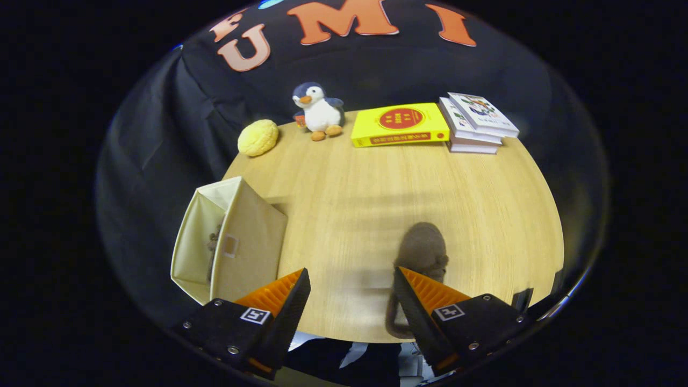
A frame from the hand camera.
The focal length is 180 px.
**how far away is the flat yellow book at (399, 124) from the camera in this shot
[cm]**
41.3 cm

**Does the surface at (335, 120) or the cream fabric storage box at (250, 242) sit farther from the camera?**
the surface at (335, 120)

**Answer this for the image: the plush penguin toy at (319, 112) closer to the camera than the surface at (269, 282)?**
no

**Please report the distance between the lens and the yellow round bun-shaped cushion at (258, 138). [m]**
0.517 m

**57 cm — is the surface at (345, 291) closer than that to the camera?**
yes

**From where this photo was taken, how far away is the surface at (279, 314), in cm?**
7.3 cm

